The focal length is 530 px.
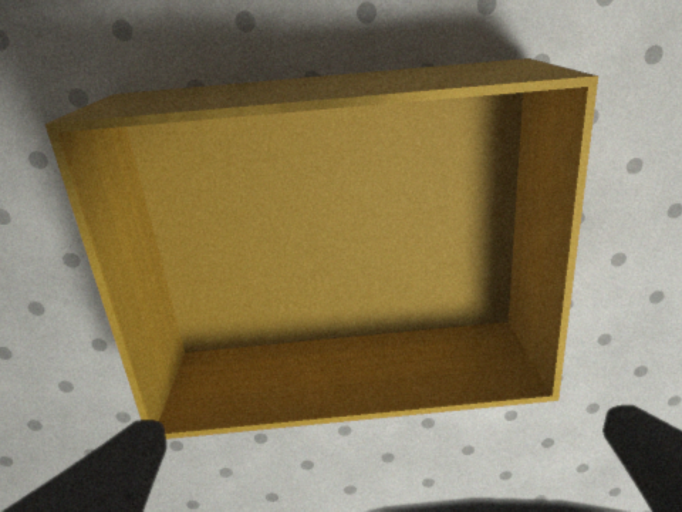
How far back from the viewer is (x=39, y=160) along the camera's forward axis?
235 mm

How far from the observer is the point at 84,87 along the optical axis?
0.222 meters

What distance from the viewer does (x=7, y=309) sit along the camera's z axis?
0.266 m

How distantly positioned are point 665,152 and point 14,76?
0.946ft

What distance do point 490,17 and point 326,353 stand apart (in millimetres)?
170

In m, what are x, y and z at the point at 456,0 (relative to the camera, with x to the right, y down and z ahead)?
(0.047, -0.103, 0.213)

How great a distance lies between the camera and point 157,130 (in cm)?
22.8

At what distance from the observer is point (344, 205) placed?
0.806 ft

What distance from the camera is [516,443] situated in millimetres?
319

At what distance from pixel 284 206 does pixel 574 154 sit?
0.411 ft

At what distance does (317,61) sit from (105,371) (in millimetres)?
195

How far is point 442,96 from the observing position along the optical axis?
16.8cm

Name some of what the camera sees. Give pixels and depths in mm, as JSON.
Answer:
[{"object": "bin", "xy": [336, 241], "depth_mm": 253}]

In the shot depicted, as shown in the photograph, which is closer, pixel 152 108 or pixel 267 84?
pixel 152 108

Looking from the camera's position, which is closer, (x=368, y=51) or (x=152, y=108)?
(x=152, y=108)

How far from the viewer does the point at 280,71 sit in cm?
22.2

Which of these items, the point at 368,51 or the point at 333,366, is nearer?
the point at 368,51

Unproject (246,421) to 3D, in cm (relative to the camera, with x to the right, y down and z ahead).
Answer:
(-4.0, 7.1, 22.7)
